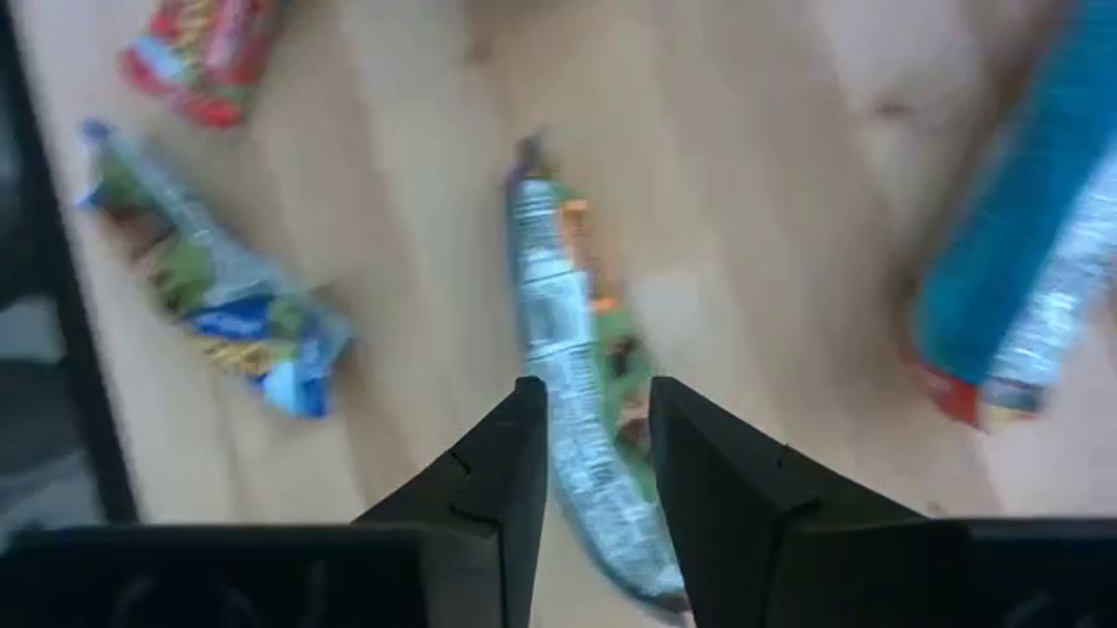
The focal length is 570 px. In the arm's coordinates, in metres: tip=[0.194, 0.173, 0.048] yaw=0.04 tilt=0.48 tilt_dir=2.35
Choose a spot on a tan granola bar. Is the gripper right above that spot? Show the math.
Tan granola bar: pixel (576, 428)
Where the gripper would land: (658, 373)
Gap right in the picture ≈ -0.017 m
Gap up in the picture ≈ -0.012 m
Picture right, in the arm's axes = (cos(yaw), sin(yaw)) = (cos(0.04), sin(0.04)) = (0.999, 0.040)
Picture up, in the arm's axes = (-sin(yaw), cos(yaw)) = (-0.040, 0.999)
Move = gap right × picture right + gap up × picture up = -0.017 × (0.999, 0.040) + (-0.012) × (-0.040, 0.999) = (-0.017, -0.013) m
Target = tip + move = (0.194, 0.173) + (-0.017, -0.013) = (0.177, 0.160) m
Distance to move = √((-0.017)² + (-0.013)²) = 0.021 m
Lined up (within 0.02 m)? 0.021 ≥ 0.02, so no
